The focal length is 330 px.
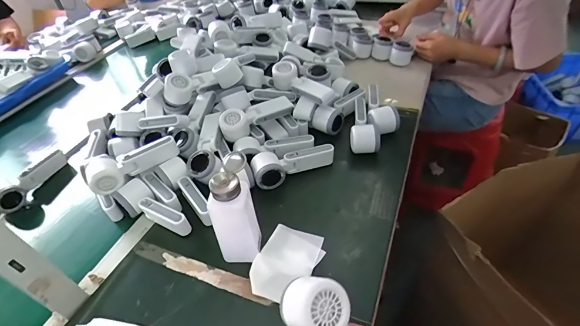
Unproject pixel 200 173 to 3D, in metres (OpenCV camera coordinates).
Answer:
(-0.169, 0.021, 0.624)

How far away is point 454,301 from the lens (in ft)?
2.556

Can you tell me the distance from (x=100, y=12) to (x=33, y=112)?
0.541 m

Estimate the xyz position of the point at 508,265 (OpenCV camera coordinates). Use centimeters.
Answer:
(70.7, 33.3, 106.7)

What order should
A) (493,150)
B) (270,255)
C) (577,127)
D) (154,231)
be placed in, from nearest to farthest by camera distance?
(270,255) < (154,231) < (493,150) < (577,127)

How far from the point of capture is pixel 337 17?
110.4 centimetres

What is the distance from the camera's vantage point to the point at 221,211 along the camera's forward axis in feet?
1.501

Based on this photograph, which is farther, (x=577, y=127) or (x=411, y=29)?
(x=577, y=127)

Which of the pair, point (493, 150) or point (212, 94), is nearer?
point (212, 94)

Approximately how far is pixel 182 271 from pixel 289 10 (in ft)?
3.338

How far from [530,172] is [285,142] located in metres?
0.620

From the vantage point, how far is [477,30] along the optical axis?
0.892m

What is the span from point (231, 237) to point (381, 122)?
41.4cm

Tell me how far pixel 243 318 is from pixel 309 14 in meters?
1.028

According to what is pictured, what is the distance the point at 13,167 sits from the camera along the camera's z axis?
3.211ft

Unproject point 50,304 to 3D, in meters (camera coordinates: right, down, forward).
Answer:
(-0.325, 0.192, 0.448)

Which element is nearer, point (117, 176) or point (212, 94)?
point (117, 176)

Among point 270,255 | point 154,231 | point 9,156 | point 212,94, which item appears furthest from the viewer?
point 9,156

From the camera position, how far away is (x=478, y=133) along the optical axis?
3.565 ft

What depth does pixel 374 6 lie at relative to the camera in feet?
4.003

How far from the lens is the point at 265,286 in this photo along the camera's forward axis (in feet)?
1.618

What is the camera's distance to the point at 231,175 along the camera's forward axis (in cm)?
45.1

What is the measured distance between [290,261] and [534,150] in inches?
51.10
